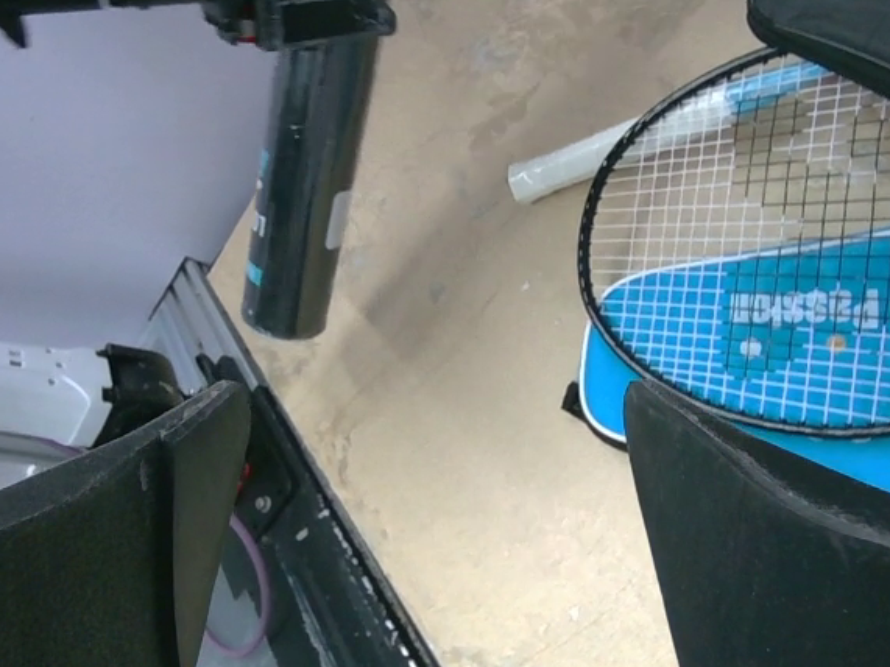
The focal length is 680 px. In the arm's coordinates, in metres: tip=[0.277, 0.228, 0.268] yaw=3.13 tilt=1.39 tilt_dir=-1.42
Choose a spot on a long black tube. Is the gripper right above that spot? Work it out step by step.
Long black tube: pixel (326, 75)
Going straight down, the gripper lands at: (796, 517)
Offset right in the image ≈ -0.156 m
Offset up in the image ≈ 0.249 m
Image right, in the arm's axes = (cos(yaw), sin(yaw)) = (cos(3.13), sin(3.13)) = (-1.000, 0.012)
Image up, in the arm's axes = (-sin(yaw), cos(yaw)) = (-0.012, -1.000)
Move = offset right * image right + offset up * image up = -0.156 * (-1.000, 0.012) + 0.249 * (-0.012, -1.000) = (0.153, -0.251) m
Goal = tip + move = (0.277, 0.228) + (0.153, -0.251) = (0.430, -0.023) m
Distance to move = sqrt(0.153^2 + (-0.251)^2) = 0.294 m
Lined up (within 0.02 m)? 0.294 >= 0.02, so no
